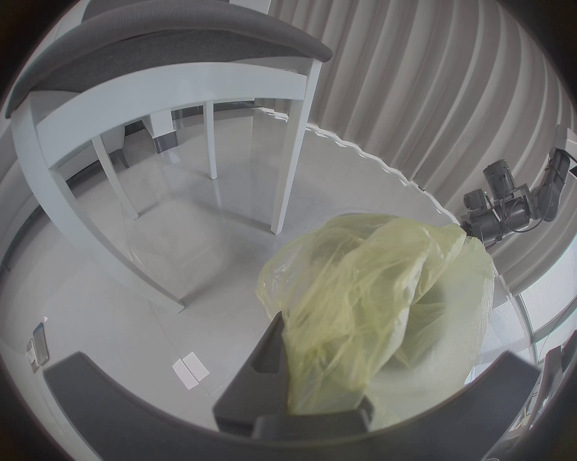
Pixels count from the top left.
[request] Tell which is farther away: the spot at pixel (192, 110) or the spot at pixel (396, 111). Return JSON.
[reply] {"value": "spot at pixel (192, 110)"}
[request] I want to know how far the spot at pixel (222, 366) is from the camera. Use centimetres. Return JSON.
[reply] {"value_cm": 23.9}
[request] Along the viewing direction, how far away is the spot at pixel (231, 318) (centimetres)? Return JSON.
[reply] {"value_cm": 30.7}
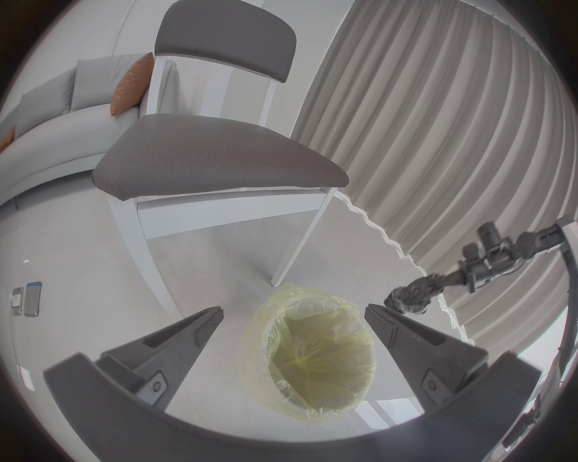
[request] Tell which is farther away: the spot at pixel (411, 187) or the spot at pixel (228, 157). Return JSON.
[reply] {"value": "spot at pixel (411, 187)"}
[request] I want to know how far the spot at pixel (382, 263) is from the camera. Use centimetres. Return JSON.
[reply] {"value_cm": 93.6}
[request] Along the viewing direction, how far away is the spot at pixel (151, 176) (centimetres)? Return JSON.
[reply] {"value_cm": 9.4}
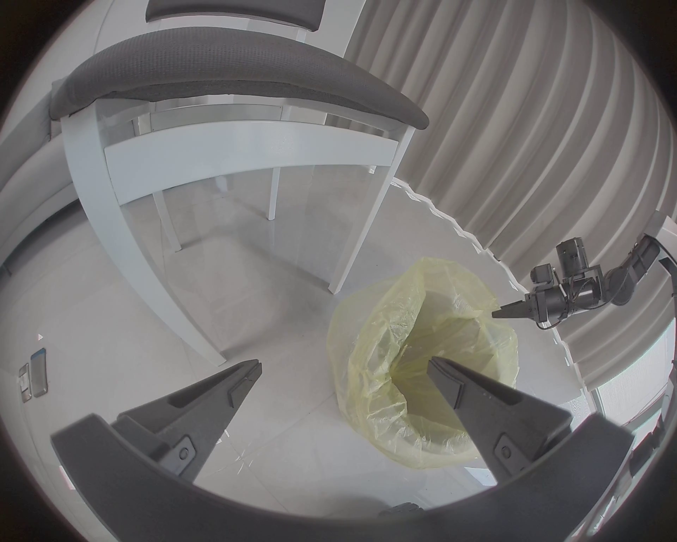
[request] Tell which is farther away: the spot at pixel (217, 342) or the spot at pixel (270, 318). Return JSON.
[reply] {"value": "spot at pixel (270, 318)"}
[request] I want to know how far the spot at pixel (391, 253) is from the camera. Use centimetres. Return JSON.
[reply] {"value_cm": 71.6}
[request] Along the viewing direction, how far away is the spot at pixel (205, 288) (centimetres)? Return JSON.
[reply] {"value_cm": 40.6}
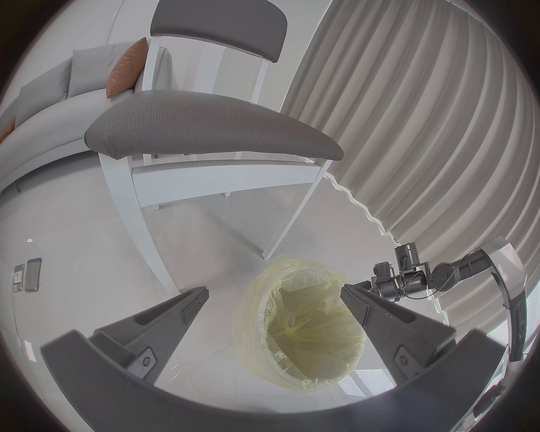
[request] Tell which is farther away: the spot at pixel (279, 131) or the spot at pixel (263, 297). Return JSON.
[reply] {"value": "spot at pixel (263, 297)"}
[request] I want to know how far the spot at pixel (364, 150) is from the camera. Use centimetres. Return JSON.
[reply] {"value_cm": 108.0}
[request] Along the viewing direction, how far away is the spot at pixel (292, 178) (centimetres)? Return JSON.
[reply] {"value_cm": 26.1}
